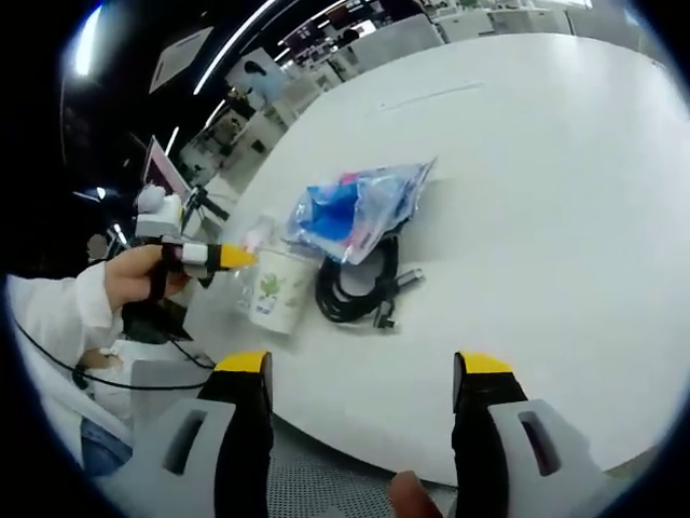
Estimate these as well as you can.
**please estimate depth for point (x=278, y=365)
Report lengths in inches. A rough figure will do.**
roughly 9 in

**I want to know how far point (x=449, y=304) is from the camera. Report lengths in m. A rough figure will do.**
roughly 0.17 m

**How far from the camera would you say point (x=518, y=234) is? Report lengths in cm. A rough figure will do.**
roughly 16 cm

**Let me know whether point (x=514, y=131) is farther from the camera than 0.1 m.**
yes

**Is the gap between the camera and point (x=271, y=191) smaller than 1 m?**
yes

